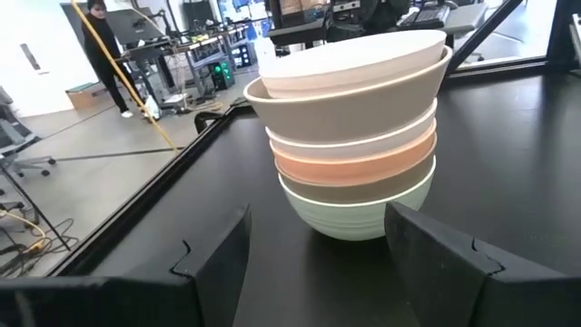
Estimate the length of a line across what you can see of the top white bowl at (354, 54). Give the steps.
Actual size ~ 13.2 cm
Edge pixels: (263, 81), (445, 46)
Size in pixels = sqrt((445 - 263)**2 + (81 - 46)**2) = 185 px
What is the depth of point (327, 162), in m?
0.219
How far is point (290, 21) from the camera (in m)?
1.265
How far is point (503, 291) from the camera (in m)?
0.054
